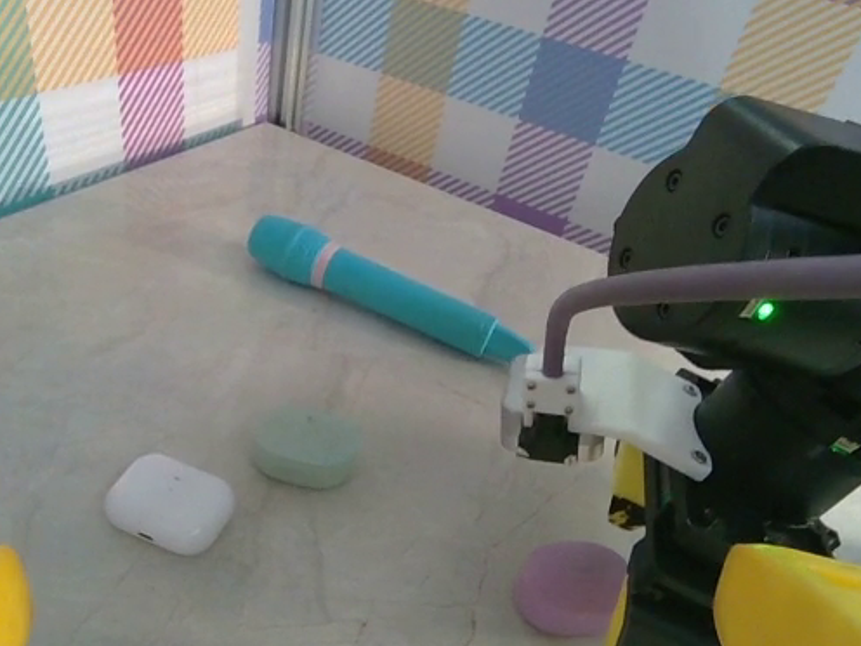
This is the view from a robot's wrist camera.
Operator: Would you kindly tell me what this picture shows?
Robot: It shows a black robot arm with yellow-tipped parts above a pale marbled tabletop, where a teal pen-shaped object and small rounded white, green and pinkish-purple items lie in front of a checked patterned backdrop.
Operator: Estimate depth: the green case at (308, 445).
Robot: 0.374m
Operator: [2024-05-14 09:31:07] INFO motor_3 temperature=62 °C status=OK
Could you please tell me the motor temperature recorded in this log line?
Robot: 62 °C
Operator: With the gripper opened to 0.1m, will the green case at (308, 445) fit between the fingers? Write 1 for yes and 0 for no.
Robot: 1
Operator: Find the depth of the pink case at (571, 582).
Robot: 0.333m
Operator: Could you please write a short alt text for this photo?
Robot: A robot arm reaches over a marbled surface holding a few small colourful objects.
